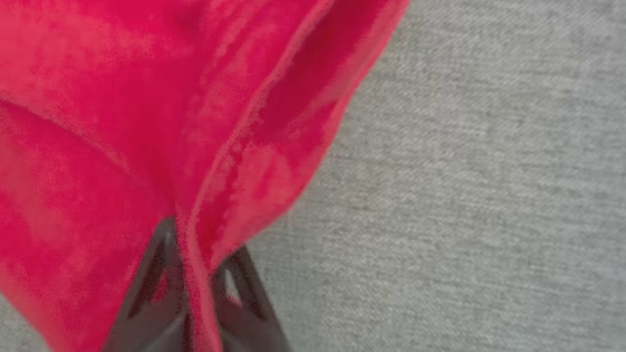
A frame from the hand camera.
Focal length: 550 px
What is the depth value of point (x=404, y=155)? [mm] In this image, the depth of point (x=404, y=155) is roughly 134 millimeters.
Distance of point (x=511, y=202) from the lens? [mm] The depth of point (x=511, y=202) is 135 millimeters.
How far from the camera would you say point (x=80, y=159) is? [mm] Point (x=80, y=159) sits 121 millimeters from the camera.
